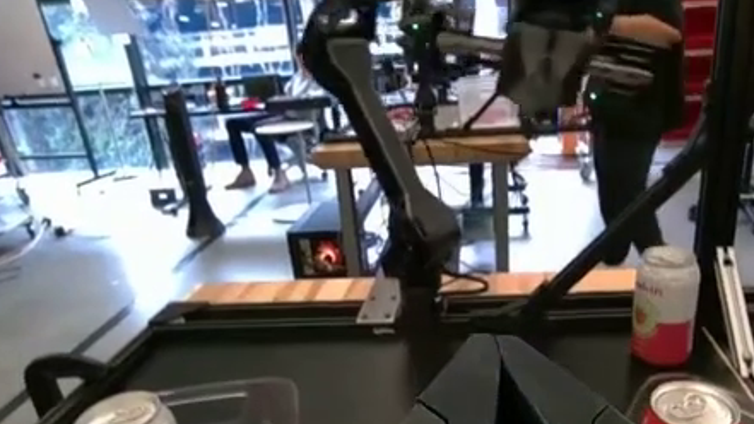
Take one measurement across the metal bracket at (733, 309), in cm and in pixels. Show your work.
Actual size: about 15.5 cm
Endpoints: (720, 248), (748, 376)
Apparent size = sqrt((748 - 720)^2 + (376 - 248)^2) = 131 px
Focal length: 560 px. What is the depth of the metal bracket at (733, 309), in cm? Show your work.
Distance from the camera = focal length * actual size / apparent size = 560 * 15.5 / 131 = 66.3 cm
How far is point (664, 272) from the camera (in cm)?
59.5
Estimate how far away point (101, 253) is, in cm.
351.1
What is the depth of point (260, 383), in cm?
46.6
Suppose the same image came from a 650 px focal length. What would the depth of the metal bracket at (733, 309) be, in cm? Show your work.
Distance from the camera = focal length * actual size / apparent size = 650 * 15.5 / 131 = 76.9 cm
